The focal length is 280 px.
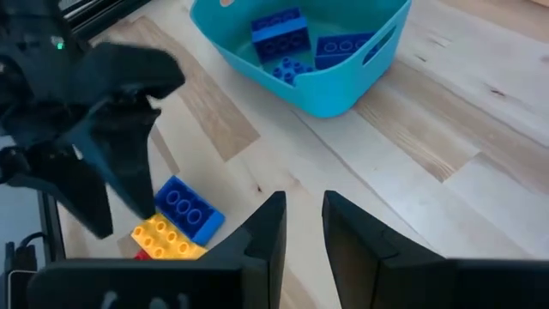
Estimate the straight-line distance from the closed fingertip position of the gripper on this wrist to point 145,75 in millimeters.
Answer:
120

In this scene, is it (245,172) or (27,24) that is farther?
(245,172)

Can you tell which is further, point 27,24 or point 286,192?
point 286,192

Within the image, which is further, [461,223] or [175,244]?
[175,244]

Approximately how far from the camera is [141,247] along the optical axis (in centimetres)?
26.6

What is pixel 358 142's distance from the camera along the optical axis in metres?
0.259

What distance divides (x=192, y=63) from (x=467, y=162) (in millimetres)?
339

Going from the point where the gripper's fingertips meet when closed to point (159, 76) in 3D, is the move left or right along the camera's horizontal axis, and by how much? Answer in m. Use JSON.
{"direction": "left", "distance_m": 0.081}

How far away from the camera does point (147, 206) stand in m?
0.192

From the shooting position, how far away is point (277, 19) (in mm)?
330

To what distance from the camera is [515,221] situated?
0.196 m

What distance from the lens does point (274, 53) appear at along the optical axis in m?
0.327

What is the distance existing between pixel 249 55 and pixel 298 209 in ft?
0.692

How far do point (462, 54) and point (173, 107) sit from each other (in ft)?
1.064

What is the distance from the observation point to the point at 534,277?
35 mm

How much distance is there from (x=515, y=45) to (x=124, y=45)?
0.332m

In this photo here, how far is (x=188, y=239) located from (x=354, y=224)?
192 mm

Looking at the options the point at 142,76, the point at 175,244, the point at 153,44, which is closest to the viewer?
the point at 142,76

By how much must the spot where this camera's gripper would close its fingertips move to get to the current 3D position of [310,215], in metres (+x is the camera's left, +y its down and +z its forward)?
(-0.017, 0.032, 0.129)

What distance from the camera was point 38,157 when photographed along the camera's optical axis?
20.7 cm

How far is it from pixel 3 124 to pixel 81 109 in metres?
0.045

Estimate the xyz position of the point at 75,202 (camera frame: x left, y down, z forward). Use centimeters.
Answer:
(15.4, 3.6, 21.1)

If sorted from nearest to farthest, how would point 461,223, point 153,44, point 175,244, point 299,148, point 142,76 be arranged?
point 142,76, point 461,223, point 175,244, point 299,148, point 153,44

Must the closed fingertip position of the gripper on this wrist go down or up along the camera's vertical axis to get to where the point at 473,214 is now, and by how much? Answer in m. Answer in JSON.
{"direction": "down", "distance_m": 0.025}

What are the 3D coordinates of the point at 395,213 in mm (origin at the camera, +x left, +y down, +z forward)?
(-93, 45, 221)

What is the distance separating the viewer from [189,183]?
0.288 meters

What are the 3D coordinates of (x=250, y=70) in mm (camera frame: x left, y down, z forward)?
(29, -88, 289)
